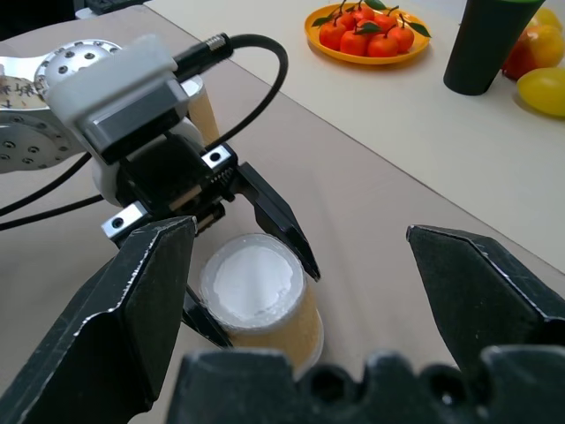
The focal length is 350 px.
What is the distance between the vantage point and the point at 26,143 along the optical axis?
218 millimetres

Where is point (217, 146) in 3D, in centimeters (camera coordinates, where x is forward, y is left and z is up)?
(19.3, 3.4, 3.6)

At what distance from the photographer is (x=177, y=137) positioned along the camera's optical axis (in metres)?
0.184

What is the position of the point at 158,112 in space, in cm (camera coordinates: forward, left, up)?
(12.9, 4.5, 3.7)

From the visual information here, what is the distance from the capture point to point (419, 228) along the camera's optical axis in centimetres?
9.5

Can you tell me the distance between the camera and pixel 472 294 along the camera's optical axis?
0.237 ft

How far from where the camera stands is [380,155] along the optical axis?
0.404 m

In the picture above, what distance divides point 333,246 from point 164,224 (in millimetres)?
242

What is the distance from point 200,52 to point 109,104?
0.049 meters

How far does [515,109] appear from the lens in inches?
18.44

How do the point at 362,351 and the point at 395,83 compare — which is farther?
the point at 395,83

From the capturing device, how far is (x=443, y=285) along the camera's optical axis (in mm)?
83

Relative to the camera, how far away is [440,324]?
0.084 metres

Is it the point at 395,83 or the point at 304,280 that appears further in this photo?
the point at 395,83

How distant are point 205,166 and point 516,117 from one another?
0.460 m

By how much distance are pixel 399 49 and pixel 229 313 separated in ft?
1.601

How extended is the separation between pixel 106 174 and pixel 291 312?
0.124 m

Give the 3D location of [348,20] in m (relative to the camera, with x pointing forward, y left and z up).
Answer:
(0.527, -0.105, 0.292)

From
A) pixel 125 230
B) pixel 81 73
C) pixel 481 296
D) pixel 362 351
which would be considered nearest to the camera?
pixel 481 296

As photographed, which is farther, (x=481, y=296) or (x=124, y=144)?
(x=124, y=144)

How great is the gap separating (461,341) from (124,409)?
7.1cm

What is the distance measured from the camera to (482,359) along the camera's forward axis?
52mm

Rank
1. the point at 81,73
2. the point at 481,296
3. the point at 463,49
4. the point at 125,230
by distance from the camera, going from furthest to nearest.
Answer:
the point at 463,49
the point at 125,230
the point at 81,73
the point at 481,296
